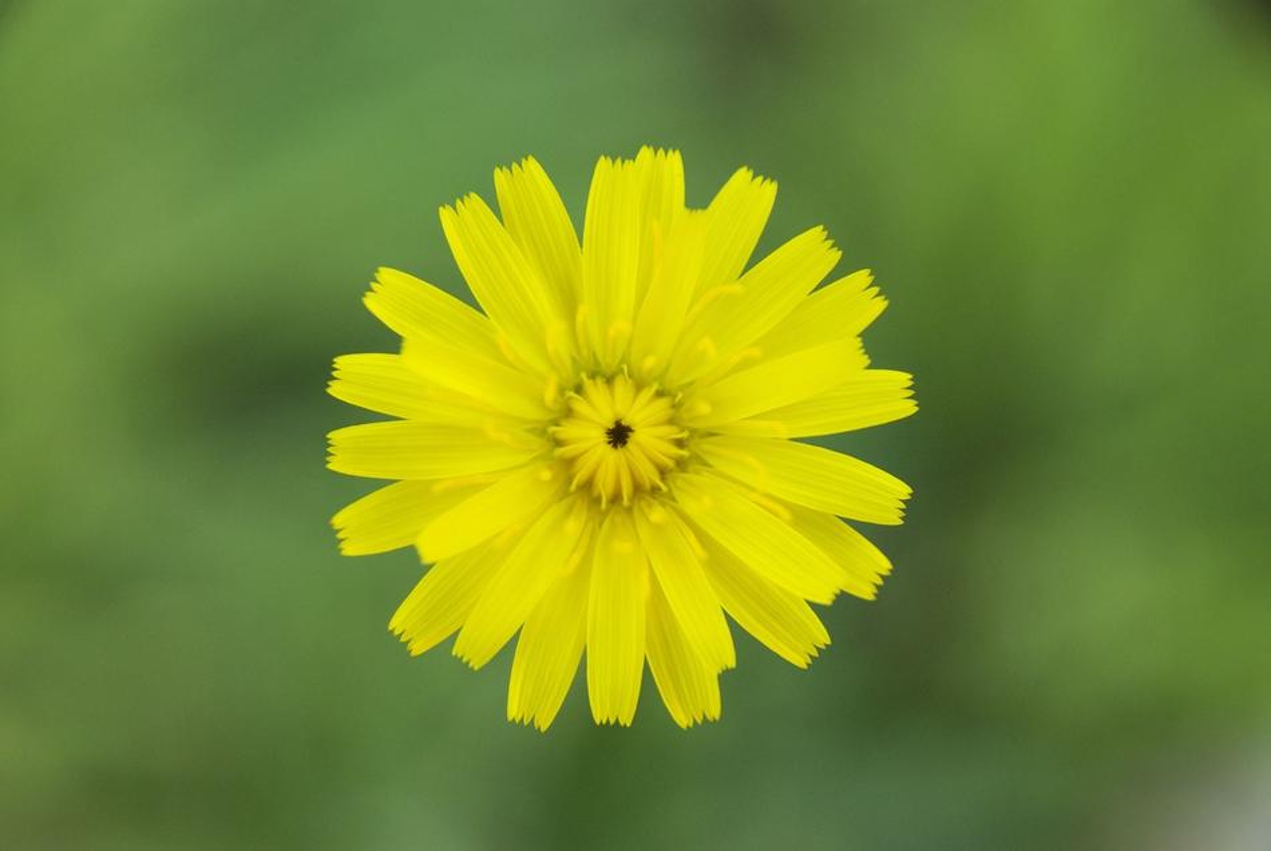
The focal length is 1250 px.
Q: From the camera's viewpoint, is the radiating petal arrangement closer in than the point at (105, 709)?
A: yes
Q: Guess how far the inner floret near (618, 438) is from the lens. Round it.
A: 7 centimeters
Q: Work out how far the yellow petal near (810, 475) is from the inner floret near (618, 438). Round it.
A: 1 centimeter
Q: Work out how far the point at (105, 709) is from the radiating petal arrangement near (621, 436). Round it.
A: 5 centimeters
